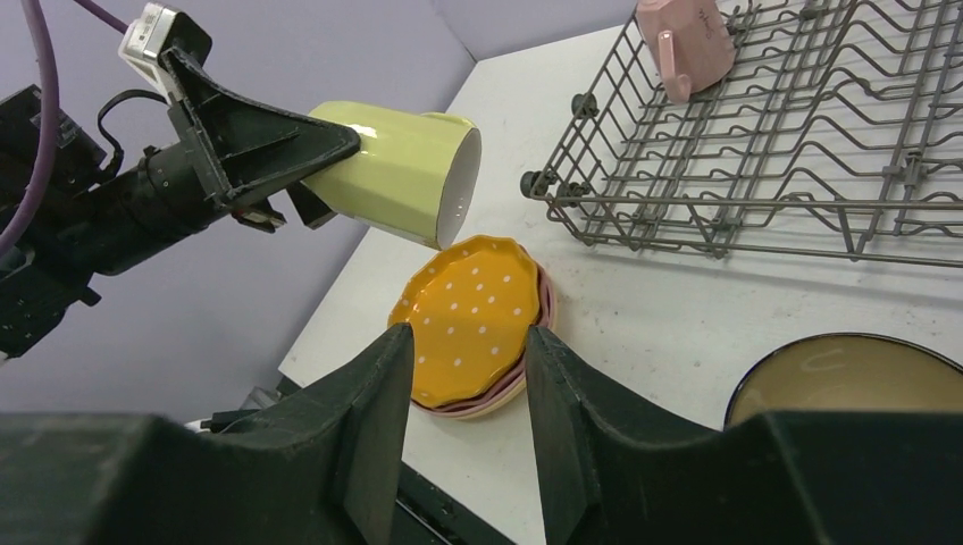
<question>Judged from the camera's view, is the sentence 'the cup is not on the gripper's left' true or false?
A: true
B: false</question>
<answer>B: false</answer>
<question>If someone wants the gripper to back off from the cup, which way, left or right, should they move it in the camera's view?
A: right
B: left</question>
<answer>A: right</answer>
